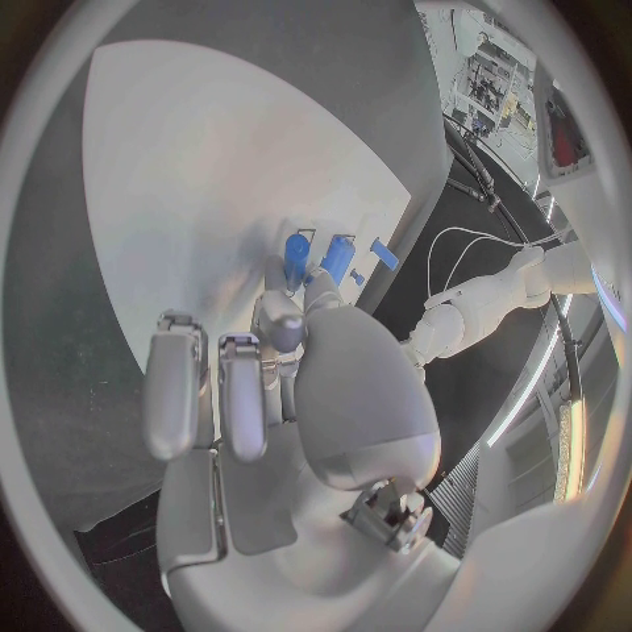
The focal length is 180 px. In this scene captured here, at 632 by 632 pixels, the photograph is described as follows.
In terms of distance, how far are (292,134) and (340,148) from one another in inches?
1.85

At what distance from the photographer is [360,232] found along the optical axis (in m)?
0.21

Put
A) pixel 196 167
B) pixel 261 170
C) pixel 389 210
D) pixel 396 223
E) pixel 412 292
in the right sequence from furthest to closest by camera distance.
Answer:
pixel 412 292 > pixel 396 223 > pixel 389 210 > pixel 261 170 > pixel 196 167

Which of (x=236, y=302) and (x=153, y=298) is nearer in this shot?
(x=153, y=298)

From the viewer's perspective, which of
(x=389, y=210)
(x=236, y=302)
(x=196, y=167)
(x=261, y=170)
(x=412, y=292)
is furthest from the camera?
(x=412, y=292)

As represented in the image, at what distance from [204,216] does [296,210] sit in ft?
0.21

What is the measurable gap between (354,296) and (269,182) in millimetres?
287

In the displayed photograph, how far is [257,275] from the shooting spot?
0.13 m

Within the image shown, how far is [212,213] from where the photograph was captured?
0.08 metres

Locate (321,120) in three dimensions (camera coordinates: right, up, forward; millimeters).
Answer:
(8, 100, 88)

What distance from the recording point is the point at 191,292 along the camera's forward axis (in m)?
0.10

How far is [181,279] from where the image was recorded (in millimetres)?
85

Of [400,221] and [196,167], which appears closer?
[196,167]

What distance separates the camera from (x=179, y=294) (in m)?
0.09

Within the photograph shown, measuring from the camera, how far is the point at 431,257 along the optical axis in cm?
56.7

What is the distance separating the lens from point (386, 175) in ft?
0.59

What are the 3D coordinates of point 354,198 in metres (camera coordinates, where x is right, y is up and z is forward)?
(0.045, 0.094, 0.160)

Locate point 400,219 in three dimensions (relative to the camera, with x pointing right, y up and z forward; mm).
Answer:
(181, 152, 304)

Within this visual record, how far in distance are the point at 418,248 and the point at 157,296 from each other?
0.75m

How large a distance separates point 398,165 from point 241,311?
236mm

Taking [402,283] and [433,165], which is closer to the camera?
[433,165]

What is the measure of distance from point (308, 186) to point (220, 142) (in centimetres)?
6.7

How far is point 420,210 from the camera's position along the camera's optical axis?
1.265 ft
